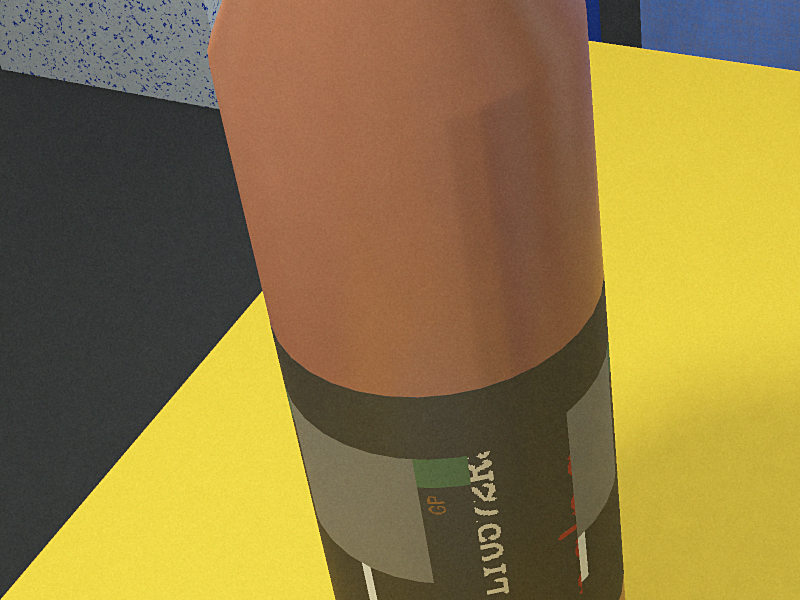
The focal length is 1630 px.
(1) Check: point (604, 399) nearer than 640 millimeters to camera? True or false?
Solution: true
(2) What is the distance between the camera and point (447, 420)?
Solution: 396 millimeters
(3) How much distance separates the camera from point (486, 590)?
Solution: 436 millimeters
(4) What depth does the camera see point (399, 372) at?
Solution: 388 millimeters
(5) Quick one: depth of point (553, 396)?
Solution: 405 millimeters
